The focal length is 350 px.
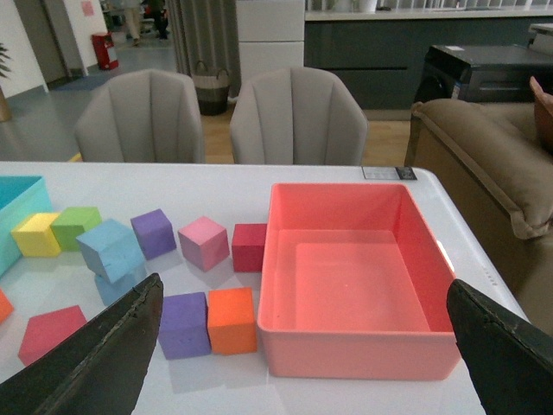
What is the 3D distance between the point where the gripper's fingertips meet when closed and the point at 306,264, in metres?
0.51

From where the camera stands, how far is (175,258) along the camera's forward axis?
0.62 meters

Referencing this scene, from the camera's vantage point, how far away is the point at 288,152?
1.19 m

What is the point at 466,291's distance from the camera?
92 mm

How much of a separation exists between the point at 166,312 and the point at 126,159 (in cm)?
99.2

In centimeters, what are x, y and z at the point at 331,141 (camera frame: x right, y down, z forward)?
(18.1, -23.4, 114.5)

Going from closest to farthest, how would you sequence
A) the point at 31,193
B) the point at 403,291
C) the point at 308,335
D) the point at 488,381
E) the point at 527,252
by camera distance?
the point at 488,381 → the point at 308,335 → the point at 403,291 → the point at 31,193 → the point at 527,252

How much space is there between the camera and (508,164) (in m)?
1.04

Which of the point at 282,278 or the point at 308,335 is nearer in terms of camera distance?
the point at 308,335

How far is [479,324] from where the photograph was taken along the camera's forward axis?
0.09 m

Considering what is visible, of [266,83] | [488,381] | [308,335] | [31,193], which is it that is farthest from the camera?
[266,83]

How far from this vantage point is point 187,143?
116.4 cm

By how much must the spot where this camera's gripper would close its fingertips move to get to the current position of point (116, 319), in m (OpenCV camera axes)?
(-0.044, 0.002, -0.023)

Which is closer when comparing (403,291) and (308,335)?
(308,335)

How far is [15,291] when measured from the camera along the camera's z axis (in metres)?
0.56

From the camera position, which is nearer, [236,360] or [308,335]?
[308,335]

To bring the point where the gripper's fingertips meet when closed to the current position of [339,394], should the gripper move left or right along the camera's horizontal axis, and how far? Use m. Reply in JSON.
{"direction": "right", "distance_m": 0.068}

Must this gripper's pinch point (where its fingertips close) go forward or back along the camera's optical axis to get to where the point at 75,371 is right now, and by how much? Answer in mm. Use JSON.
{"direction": "back", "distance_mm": 37}

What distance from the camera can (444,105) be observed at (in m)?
1.52

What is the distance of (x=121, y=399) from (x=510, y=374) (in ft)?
0.29

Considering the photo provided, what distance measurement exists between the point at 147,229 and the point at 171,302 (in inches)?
7.24

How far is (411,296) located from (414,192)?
348 mm

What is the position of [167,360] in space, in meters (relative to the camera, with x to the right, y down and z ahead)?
(-0.146, 0.197, 0.455)

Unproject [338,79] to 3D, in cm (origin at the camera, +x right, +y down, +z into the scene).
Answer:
(19.8, -42.5, 110.7)

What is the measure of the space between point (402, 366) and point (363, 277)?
0.19 meters

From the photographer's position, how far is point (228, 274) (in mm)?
589

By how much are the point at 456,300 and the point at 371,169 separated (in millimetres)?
850
